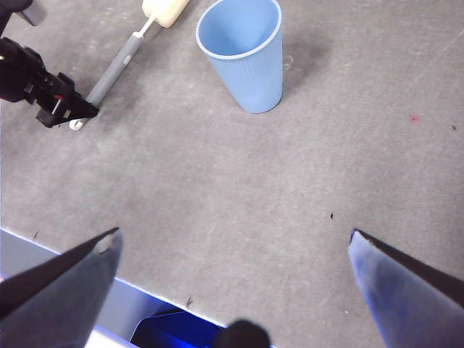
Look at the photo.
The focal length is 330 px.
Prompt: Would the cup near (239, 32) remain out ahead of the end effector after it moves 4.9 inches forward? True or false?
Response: True

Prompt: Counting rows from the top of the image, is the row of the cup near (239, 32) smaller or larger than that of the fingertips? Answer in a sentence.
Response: The row number is smaller for the cup near (239, 32).

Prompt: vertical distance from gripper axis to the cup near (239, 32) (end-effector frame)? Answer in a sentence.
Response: In the gripper's frame, the cup near (239, 32) sits relative to its pointing line, up or down, at 3.4 inches up.

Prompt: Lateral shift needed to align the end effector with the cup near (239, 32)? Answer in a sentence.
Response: Taken left-right from the claw, the cup near (239, 32) is located 0.1 inches right.

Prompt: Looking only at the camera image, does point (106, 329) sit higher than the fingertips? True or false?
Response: False.

